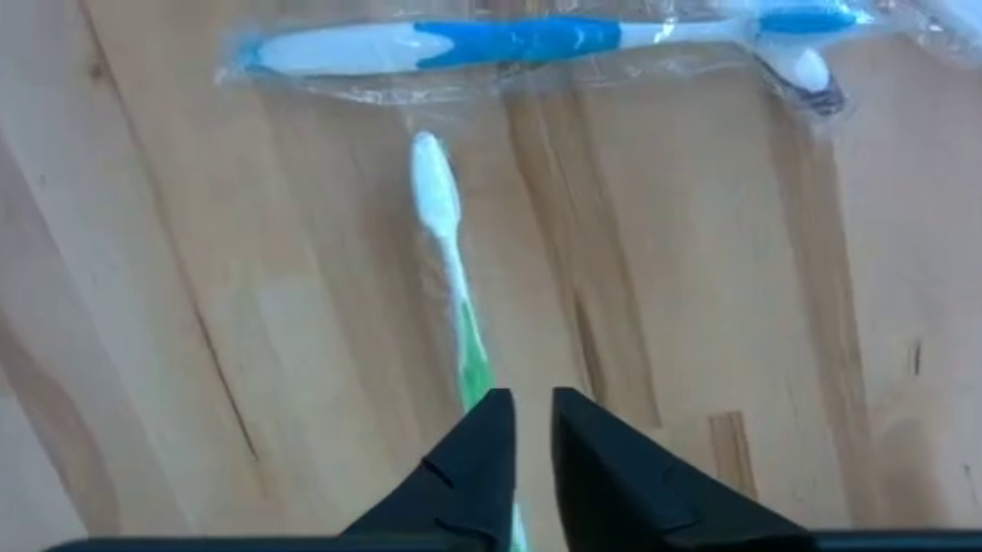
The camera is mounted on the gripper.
**Question:** Is the robot's tool lined up with the blue-and-white toothbrush seen at <376, 47>, allowing 1.3 inches of error? Write 1 for yes and 0 for no.
**Answer:** 0

**Question:** is the green toothbrush seen at <432, 178> more right than the gripper fingers
Write 1 for yes and 0 for no.
**Answer:** 0

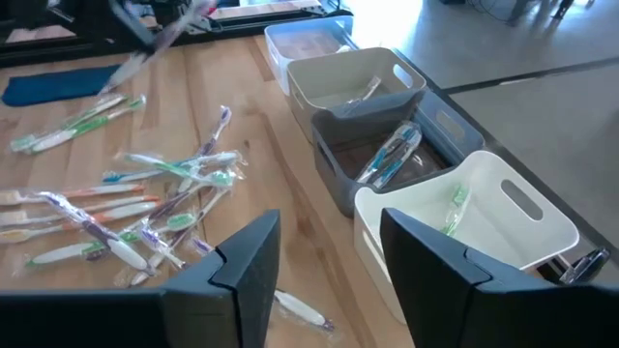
**Question:** is the white bin seen at <520, 237> more right than the gripper fingers
Write 1 for yes and 0 for no.
**Answer:** 1

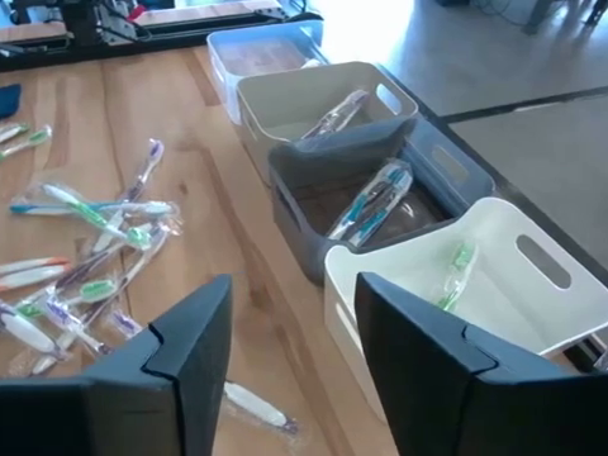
**Question:** is the white bin seen at <542, 305> more right than the gripper fingers
Write 1 for yes and 0 for no.
**Answer:** 1

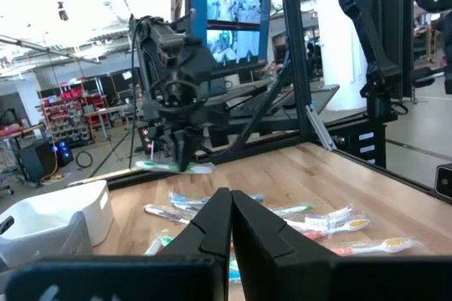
**Question:** is the toothbrush seen at <393, 245> more right than the gripper fingers
Write 1 for yes and 0 for no.
**Answer:** 1

